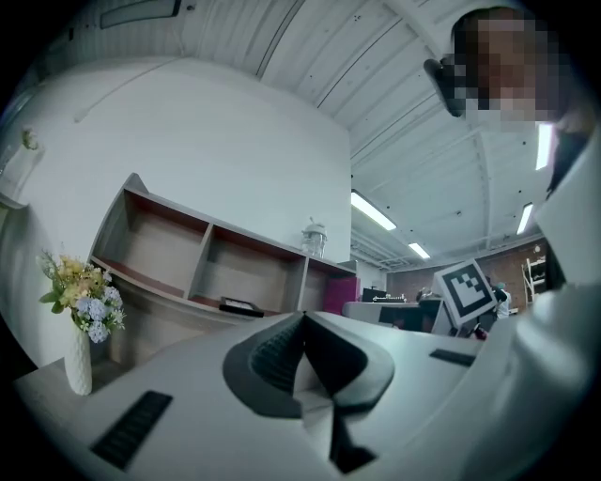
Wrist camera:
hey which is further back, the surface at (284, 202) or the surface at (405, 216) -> surface at (405, 216)
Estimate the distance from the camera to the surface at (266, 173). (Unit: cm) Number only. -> 61.5
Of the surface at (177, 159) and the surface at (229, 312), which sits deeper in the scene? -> surface at (177, 159)
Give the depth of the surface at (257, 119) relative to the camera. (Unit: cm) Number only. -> 68.4
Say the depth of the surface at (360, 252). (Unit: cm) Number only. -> 395.9
